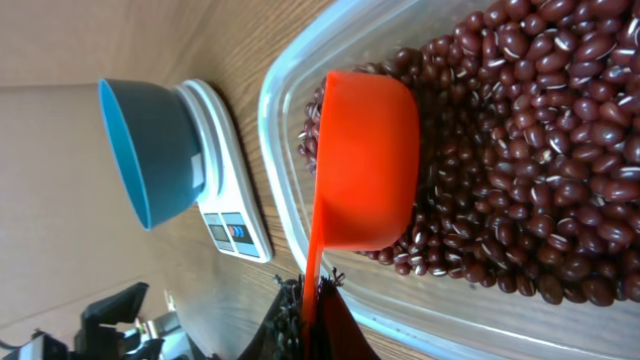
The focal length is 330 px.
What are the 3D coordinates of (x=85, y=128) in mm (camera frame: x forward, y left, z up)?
(951, 692, 152)

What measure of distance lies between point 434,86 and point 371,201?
54mm

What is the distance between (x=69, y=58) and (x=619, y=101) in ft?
3.185

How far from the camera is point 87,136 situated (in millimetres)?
956

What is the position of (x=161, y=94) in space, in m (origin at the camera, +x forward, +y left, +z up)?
(0.322, 0.158, 0.085)

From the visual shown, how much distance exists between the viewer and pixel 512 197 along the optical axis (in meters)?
0.109

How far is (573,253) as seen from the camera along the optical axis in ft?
0.306

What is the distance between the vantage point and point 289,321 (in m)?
0.067

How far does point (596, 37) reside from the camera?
0.084 metres

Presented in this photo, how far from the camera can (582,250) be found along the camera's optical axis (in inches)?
3.63

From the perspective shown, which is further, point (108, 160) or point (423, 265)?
point (108, 160)

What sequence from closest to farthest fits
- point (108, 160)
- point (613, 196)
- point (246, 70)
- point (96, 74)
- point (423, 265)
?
point (613, 196) < point (423, 265) < point (246, 70) < point (96, 74) < point (108, 160)

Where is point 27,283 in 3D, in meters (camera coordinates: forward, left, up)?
(0.871, 0.788, -0.281)

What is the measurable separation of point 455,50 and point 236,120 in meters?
0.270

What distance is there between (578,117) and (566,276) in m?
0.047

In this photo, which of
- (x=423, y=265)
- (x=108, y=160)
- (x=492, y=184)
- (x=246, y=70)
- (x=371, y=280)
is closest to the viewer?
(x=492, y=184)

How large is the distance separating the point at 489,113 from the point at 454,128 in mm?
12

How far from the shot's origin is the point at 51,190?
903 millimetres

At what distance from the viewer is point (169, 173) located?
0.307m

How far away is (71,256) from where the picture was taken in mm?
931

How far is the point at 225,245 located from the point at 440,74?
378 mm

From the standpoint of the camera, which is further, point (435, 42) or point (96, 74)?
point (96, 74)

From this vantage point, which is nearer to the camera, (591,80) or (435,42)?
(591,80)
